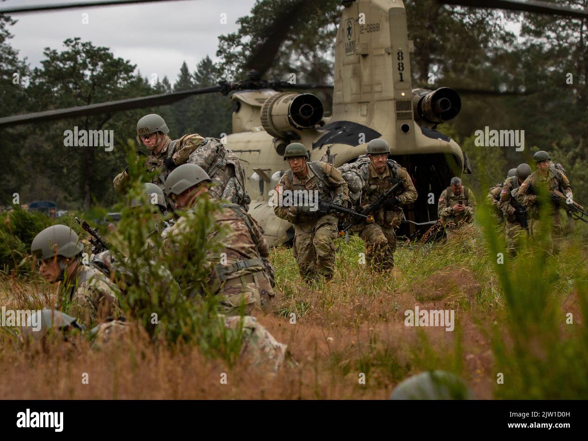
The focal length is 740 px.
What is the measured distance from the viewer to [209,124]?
60837 millimetres

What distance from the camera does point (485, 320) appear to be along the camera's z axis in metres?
5.70

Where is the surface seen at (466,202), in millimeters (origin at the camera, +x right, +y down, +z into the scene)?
(3004, -308, 12940)

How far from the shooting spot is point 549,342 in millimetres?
3112

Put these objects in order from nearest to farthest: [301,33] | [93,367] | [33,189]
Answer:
1. [93,367]
2. [301,33]
3. [33,189]

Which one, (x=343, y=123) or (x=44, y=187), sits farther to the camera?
(x=44, y=187)

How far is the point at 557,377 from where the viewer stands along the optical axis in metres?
3.11

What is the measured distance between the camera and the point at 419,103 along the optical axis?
1346 centimetres

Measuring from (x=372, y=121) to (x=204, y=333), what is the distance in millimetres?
9521

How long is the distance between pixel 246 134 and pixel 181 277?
39.7 feet

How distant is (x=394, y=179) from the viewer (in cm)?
952

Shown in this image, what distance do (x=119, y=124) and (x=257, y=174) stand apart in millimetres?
14003

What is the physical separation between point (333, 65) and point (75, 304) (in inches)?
1054

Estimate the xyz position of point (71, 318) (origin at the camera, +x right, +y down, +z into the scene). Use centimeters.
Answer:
(-141, 62, 472)

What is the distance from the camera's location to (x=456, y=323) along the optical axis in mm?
4821

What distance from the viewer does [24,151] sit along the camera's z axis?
122 feet

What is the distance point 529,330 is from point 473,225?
6.94 metres

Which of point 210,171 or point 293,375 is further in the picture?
point 210,171

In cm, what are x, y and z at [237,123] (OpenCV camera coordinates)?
(-131, -225, 1737)

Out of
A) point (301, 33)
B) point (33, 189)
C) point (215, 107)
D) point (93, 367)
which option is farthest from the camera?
point (215, 107)

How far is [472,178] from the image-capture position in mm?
21770

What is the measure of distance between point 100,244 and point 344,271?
9.36 feet
